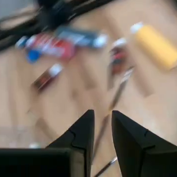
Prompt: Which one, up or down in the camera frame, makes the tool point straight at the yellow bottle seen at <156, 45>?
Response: Up

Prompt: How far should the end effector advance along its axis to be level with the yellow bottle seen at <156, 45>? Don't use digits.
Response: Three hundred thirty millimetres

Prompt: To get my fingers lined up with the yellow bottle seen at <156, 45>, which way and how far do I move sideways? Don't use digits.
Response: Right by one hundred sixty-eight millimetres

